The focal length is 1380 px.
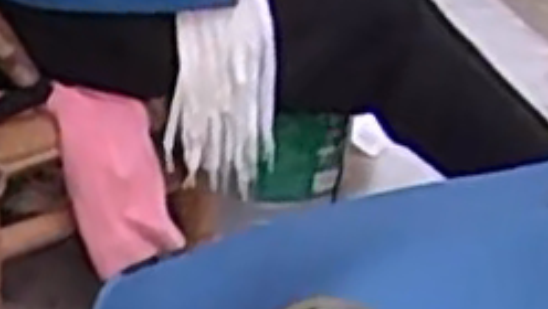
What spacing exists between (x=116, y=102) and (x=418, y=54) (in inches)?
17.34

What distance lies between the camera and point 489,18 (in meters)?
2.354

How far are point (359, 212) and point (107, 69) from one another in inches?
11.95

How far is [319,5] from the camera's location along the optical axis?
1.542m

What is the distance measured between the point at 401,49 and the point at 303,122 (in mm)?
147

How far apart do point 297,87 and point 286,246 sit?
60.9cm

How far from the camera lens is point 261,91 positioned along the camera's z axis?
136.1cm

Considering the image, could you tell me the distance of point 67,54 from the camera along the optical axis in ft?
3.972

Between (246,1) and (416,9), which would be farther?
(416,9)

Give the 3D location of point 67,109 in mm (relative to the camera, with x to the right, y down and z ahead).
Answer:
(-181, -40, 1240)

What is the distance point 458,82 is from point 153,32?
47.7 cm

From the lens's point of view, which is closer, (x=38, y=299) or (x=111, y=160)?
(x=111, y=160)

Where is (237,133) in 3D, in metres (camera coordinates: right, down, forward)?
(-0.034, -0.020, 1.311)

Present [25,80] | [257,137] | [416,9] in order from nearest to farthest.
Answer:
[25,80]
[257,137]
[416,9]

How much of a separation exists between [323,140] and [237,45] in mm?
278

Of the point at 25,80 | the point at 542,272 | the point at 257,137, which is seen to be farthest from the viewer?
the point at 257,137

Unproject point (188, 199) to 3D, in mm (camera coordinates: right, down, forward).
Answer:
(-83, 45, 1381)

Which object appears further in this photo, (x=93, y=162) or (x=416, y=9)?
(x=416, y=9)

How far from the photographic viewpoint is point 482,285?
3.042 feet

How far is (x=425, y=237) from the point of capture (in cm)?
99.6

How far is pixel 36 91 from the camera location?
123.3 cm

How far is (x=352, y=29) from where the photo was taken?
1558 millimetres

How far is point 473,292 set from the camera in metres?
0.923
